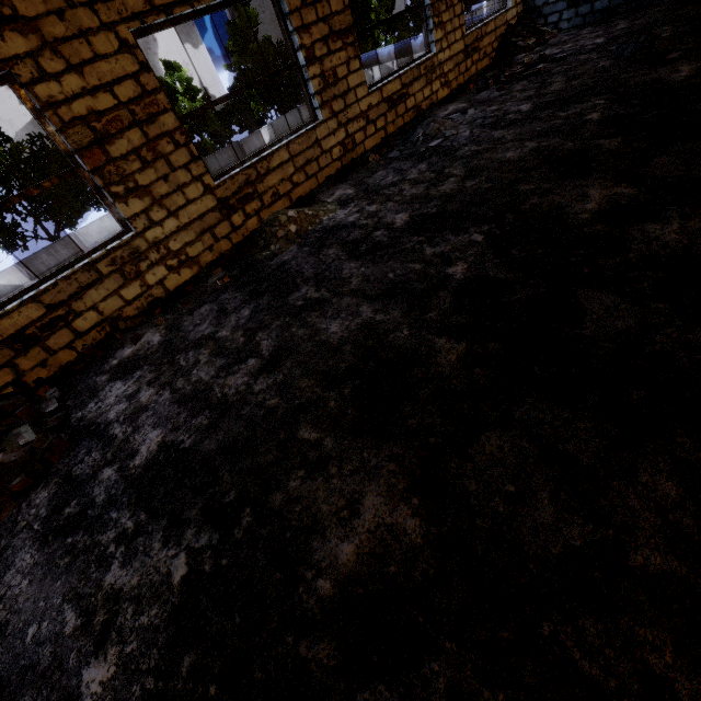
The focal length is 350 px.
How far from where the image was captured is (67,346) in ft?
17.6

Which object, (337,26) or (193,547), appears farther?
(337,26)

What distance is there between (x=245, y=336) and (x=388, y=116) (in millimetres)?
7404

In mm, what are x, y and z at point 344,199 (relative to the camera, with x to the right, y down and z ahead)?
(-116, -2894, 6734)

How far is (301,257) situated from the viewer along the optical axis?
18.1 ft

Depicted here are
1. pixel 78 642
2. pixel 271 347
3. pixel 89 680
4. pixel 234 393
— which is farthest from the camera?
pixel 271 347

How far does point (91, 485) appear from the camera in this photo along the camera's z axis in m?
3.42

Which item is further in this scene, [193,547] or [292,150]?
[292,150]

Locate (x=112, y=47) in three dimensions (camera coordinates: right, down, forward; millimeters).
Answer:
(-3236, -4114, 4762)

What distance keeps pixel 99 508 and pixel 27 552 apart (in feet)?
2.16

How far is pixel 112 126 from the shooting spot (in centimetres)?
500

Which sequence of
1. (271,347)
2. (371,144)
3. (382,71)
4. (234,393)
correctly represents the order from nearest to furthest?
1. (234,393)
2. (271,347)
3. (371,144)
4. (382,71)

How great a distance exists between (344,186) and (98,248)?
15.0 ft

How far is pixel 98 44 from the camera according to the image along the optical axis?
465 centimetres

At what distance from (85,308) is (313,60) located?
20.4ft

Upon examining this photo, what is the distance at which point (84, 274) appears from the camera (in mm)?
5258

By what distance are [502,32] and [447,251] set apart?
11679 mm

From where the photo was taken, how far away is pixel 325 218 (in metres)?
6.34

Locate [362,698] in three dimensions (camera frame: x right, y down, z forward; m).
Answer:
(0.06, 1.75, 1.76)

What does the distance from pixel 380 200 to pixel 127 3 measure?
4340 millimetres

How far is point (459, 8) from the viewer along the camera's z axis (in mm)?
9398

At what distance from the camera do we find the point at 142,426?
12.5 feet

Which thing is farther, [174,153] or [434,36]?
[434,36]
